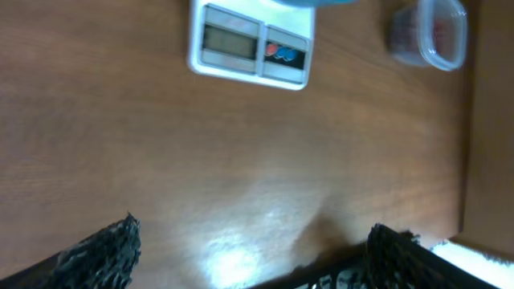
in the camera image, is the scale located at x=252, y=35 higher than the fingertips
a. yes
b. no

a

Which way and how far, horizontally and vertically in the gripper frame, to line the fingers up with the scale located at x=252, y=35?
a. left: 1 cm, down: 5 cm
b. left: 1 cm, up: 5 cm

b

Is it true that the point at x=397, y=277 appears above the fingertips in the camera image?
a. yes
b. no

b

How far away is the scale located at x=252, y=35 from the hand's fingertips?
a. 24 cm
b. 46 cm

a

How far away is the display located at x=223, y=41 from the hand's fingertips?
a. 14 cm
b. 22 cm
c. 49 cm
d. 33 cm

b

